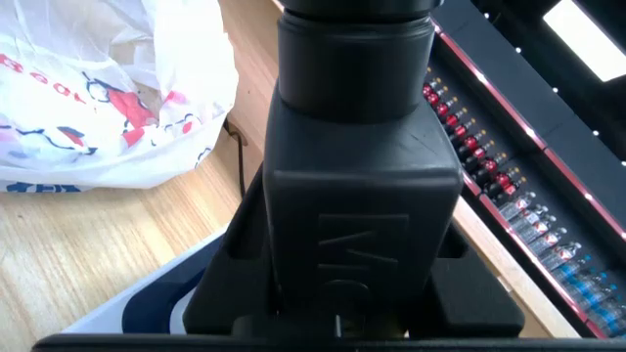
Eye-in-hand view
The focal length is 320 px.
For this image, determine the depth of the black container at x=357, y=176. Give it in centimeters. Leave out the unit. Answer: 5.7
Range to the spot at x=301, y=148, in centimeters? Leave out the unit. Answer: 6.0
For this image, determine the depth of the spot at x=354, y=249. Give it in centimeters. Leave out the unit. Answer: 6.6
The black container at x=357, y=176 and the spot at x=504, y=183: distance, in centimeters? Leave out the unit. Answer: 201.6
Could you estimate how far the spot at x=469, y=114 is from the camera, in centimeters? Leave out the unit. Answer: 184.9
How far into the scene is the spot at x=101, y=157, counting from the camera, in centimeters? Leave out the unit. Answer: 17.2
What's the z-distance of the spot at x=504, y=183 from the camera, in centimeters? Leave out the unit. Answer: 176.8
Estimate how far from the lens the spot at x=507, y=305 is. Give it in centimeters. Leave out the unit. Answer: 6.9
